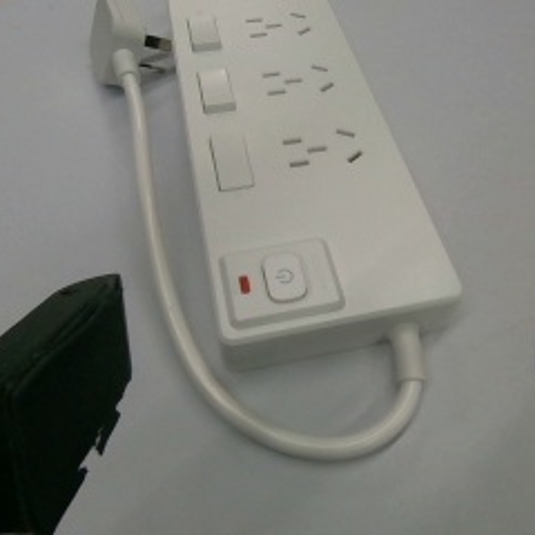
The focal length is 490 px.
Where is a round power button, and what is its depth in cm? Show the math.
Position in the image: (284, 277)
Edge pixels: (267, 280), (304, 274)
Span in the image = √((304 − 267)² + (280 − 274)²) = 37 px
Physical span ≈ 1.3 cm
Depth = focal length × physical span / span in the image = 490 × 1.3 / 37 = 17.2 cm
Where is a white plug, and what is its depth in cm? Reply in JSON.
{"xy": [117, 39], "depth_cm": 22.7}
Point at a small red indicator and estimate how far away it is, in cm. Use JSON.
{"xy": [244, 288], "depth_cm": 16.2}
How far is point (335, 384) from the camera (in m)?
0.17
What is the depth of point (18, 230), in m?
0.20
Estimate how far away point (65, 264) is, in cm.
19.6
